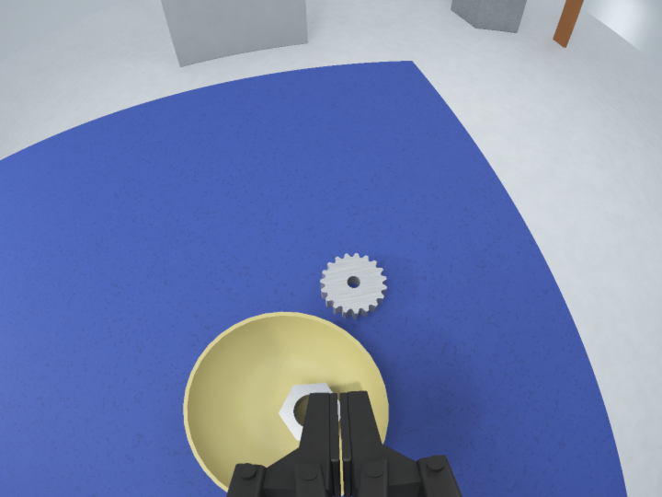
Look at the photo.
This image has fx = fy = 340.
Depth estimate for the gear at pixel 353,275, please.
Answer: 0.276 m
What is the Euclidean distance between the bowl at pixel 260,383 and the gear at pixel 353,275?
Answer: 0.113 m
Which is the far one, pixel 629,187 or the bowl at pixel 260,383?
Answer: pixel 629,187
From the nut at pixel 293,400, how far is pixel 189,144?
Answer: 0.326 m
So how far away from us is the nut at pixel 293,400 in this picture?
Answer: 0.213 m
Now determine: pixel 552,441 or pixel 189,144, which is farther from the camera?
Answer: pixel 189,144
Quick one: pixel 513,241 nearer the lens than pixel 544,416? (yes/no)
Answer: no
